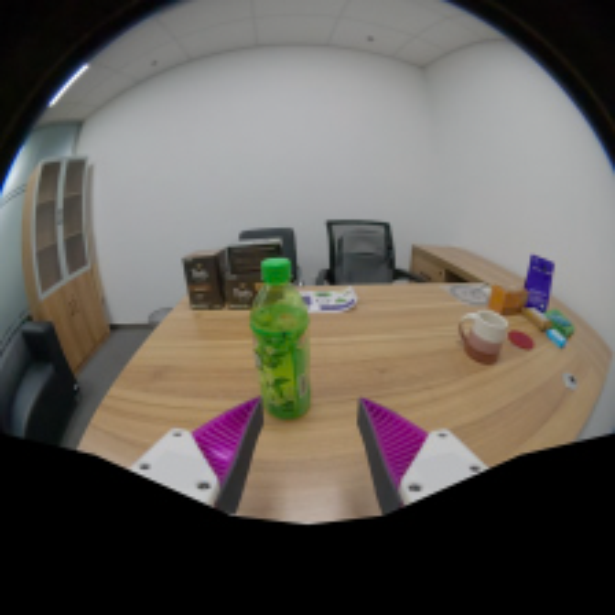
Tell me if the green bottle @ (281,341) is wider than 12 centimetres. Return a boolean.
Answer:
False
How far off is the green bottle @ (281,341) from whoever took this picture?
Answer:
23.9 centimetres.
